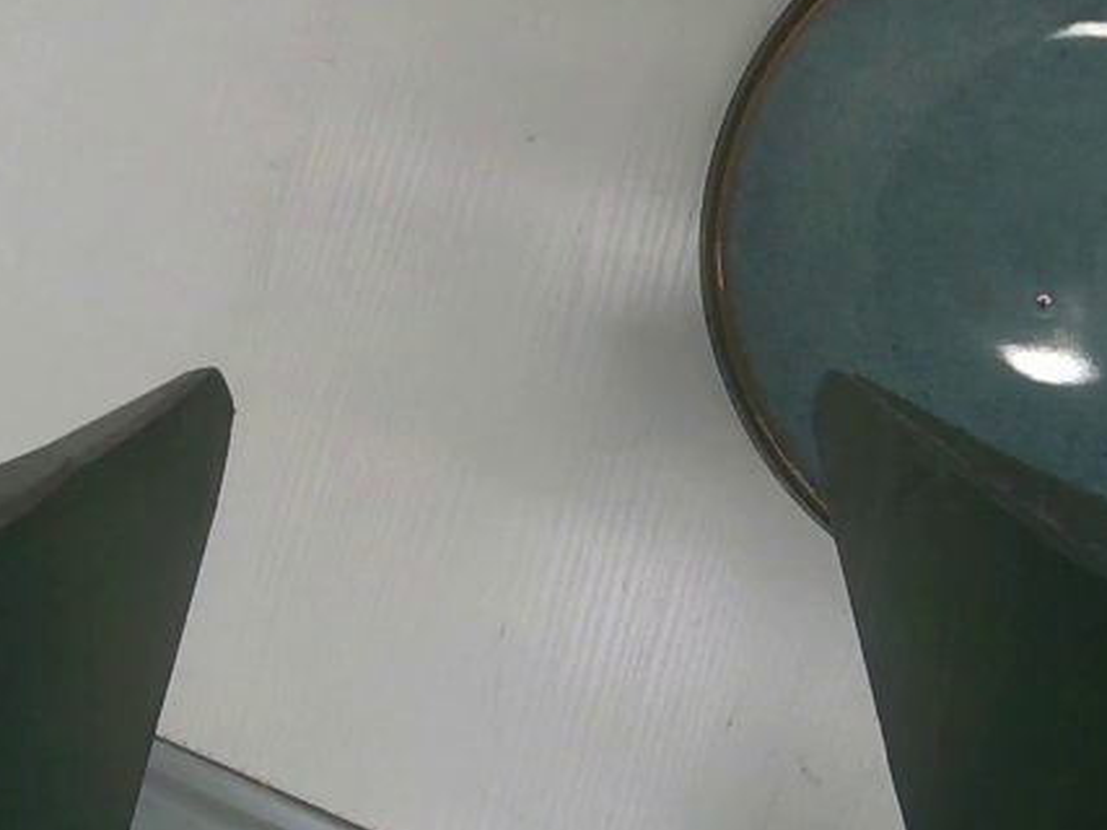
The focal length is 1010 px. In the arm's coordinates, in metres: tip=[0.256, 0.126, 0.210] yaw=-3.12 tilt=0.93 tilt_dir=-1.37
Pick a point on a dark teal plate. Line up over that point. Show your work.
Dark teal plate: pixel (1027, 190)
Spot straight below the gripper: (655, 353)
Gap right in the image ≈ 0.114 m
Gap up in the image ≈ 0.050 m
Image right, in the arm's axes = (cos(yaw), sin(yaw)) = (cos(-3.12), sin(-3.12)) = (-1.000, -0.022)
Image up, in the arm's axes = (-sin(yaw), cos(yaw)) = (0.022, -1.000)
Move = gap right * image right + gap up * image up = 0.114 * (-1.000, -0.022) + 0.050 * (0.022, -1.000) = (-0.113, -0.053) m
Target = tip + move = (0.256, 0.126) + (-0.113, -0.053) = (0.143, 0.073) m
Length of the move = sqrt((-0.113)^2 + (-0.053)^2) = 0.125 m
Lined up before moving (within 0.02 m)? 0.125 >= 0.02, so no
